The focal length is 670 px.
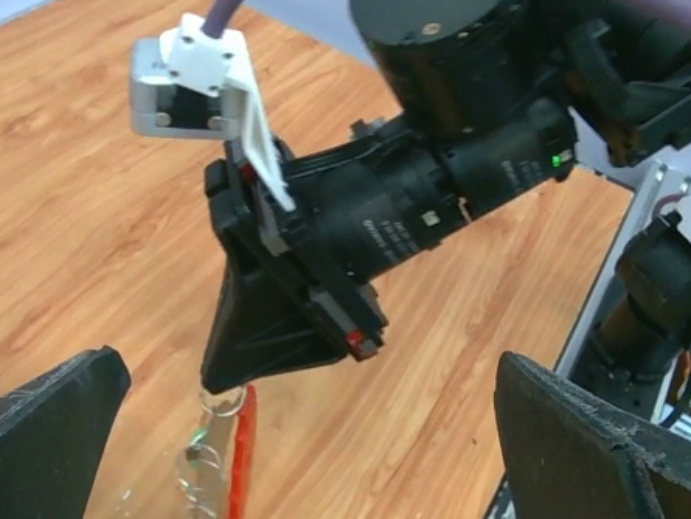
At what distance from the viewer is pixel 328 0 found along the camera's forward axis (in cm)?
89.3

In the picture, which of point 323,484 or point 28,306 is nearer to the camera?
point 323,484

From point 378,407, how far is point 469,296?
153mm

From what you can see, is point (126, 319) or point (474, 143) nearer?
point (474, 143)

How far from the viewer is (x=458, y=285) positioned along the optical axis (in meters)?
0.619

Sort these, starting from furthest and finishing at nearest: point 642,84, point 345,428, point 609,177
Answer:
1. point 609,177
2. point 345,428
3. point 642,84

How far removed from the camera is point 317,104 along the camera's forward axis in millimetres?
762

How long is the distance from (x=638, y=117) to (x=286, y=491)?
0.333 m

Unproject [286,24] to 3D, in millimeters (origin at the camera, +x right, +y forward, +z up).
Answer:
(-84, 943, 327)

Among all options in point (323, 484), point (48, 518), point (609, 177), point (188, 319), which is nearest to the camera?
point (48, 518)

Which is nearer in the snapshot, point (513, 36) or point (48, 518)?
point (48, 518)

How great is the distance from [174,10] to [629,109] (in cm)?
72.3

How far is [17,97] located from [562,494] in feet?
2.337

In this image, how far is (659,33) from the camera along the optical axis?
0.242 m

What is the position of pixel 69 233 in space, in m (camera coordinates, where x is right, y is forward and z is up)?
(-0.241, 0.573, 0.022)

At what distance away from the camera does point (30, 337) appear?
498mm

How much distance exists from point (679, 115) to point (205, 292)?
1.311 feet

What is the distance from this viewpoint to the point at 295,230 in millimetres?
256

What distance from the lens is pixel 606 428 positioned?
105mm

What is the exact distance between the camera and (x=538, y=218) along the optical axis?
706 mm

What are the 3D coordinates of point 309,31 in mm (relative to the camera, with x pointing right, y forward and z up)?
(-50, 931, 311)

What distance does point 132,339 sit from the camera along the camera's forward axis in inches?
20.32

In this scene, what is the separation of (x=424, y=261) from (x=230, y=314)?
0.353 metres
